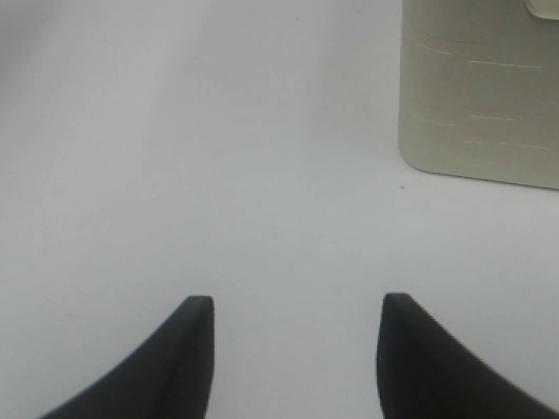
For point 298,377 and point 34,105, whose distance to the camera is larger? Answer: point 34,105
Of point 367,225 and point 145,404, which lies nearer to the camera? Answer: point 145,404
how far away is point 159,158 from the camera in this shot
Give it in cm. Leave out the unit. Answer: 49.0
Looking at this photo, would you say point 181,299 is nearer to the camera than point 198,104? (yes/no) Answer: yes
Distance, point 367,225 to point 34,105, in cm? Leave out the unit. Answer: 36.1
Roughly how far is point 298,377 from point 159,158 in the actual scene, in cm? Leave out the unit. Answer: 24.2
